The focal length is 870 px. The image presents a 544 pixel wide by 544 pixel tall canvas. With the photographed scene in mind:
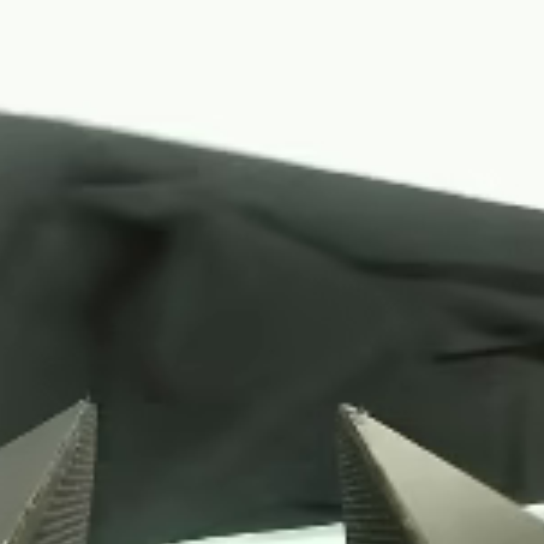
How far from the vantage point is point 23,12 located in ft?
1.121

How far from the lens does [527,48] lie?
492mm

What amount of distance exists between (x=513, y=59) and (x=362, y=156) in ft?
0.387

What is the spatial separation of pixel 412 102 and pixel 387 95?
0.017 metres

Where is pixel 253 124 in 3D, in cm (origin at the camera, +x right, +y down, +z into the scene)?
(-0.8, -6.8, 39.9)

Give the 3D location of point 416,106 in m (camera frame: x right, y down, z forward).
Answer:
(0.074, -0.085, 0.451)

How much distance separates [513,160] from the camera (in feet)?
1.604

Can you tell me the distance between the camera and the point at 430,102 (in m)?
0.456

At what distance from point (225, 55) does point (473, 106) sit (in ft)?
0.502

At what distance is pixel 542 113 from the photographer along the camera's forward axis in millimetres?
500

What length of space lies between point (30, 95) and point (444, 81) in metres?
0.222

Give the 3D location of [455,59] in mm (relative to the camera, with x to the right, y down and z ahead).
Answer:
(96, -112, 464)

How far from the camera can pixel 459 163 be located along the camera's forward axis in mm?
468

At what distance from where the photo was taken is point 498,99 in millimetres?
482

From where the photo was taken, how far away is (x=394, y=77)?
0.443 m

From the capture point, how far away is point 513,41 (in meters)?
0.486

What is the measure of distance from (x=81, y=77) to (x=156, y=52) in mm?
37
